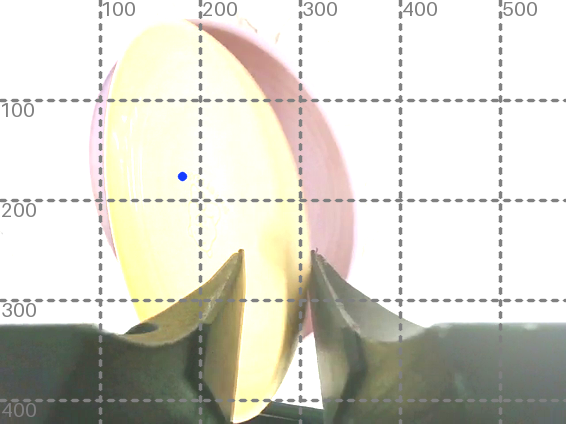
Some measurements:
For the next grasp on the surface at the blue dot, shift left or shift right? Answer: left
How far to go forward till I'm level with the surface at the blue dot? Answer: The surface at the blue dot is 73 mm ahead.
